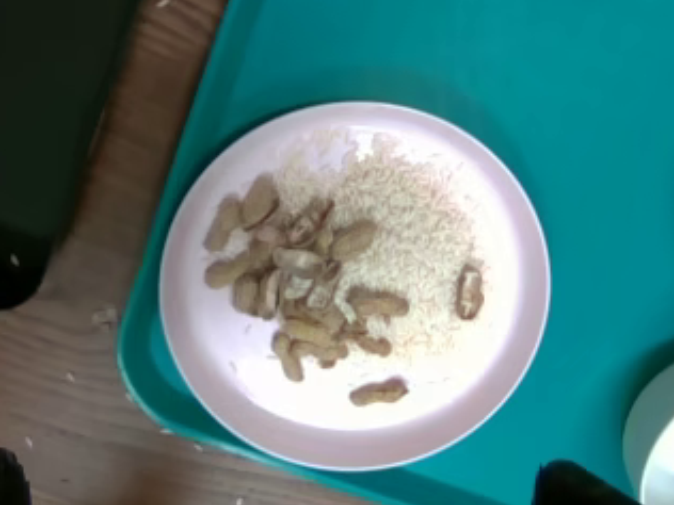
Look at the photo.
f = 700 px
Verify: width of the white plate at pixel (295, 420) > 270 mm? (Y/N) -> N
